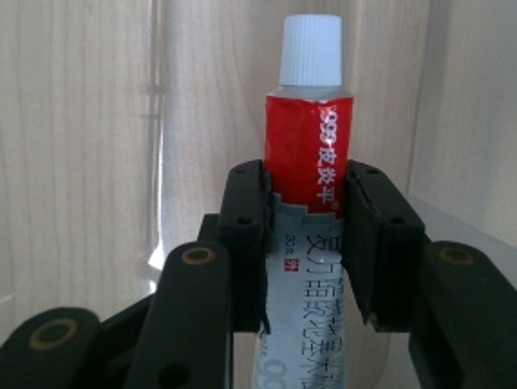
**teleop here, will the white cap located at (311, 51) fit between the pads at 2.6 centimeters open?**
yes

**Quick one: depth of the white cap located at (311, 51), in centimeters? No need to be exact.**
9

